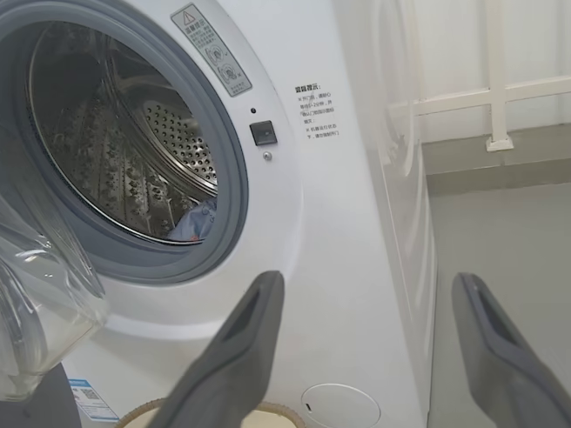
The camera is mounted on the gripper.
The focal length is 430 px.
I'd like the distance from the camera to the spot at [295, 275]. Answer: The camera is 0.450 meters from the spot at [295, 275].
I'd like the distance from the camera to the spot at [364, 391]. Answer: The camera is 0.510 meters from the spot at [364, 391].
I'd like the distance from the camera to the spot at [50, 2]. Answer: The camera is 0.398 meters from the spot at [50, 2].
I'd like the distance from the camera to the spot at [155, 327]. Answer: The camera is 0.584 meters from the spot at [155, 327].
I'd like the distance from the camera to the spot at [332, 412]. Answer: The camera is 0.548 meters from the spot at [332, 412].
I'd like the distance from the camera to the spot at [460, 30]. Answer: The camera is 0.982 meters from the spot at [460, 30].
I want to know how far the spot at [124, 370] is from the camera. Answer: Somewhere near 0.639 meters.
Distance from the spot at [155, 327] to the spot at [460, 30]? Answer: That's roughly 0.934 meters.
